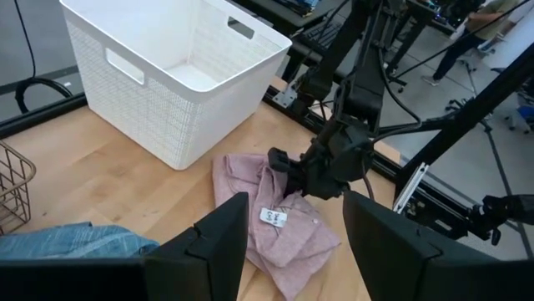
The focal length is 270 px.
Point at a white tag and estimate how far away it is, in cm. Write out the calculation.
Position in the image: (273, 218)
Endpoints: (260, 213), (285, 221)
Size in the image = sqrt((285 - 260)^2 + (221 - 213)^2) = 26 px
True size: about 4.8 cm
Distance = focal length * true size / size in the image = 270 * 4.8 / 26 = 49.8 cm
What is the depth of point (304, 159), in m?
0.534
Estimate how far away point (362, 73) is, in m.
0.467
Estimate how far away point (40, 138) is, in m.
0.491
